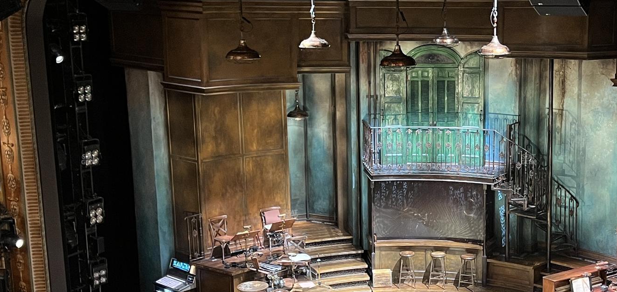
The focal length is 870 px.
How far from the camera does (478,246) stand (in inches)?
549

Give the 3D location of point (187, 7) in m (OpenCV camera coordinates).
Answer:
(-1.76, -2.03, 13.11)

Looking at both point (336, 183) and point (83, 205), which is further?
point (336, 183)

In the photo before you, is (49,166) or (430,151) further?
(430,151)

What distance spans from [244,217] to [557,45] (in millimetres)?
5831

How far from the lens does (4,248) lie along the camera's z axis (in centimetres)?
1181

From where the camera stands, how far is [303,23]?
45.5ft

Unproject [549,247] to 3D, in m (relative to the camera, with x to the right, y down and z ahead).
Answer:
(3.80, 1.60, 13.45)

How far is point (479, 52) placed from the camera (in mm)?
11226

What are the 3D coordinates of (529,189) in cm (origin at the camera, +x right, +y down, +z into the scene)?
(356, 70, 1377)

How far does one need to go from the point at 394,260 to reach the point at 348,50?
11.7 ft

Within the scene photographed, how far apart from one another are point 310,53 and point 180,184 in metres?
2.97

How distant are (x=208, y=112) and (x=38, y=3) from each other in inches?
132

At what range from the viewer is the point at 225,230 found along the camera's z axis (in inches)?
565

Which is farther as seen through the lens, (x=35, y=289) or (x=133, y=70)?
(x=133, y=70)

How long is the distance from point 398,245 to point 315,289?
1.70 m

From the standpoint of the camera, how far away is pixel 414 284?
14.2 metres

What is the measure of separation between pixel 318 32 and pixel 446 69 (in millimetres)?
2224

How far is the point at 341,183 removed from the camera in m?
15.3

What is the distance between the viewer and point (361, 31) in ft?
45.0

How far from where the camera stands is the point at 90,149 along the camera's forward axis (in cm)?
1240
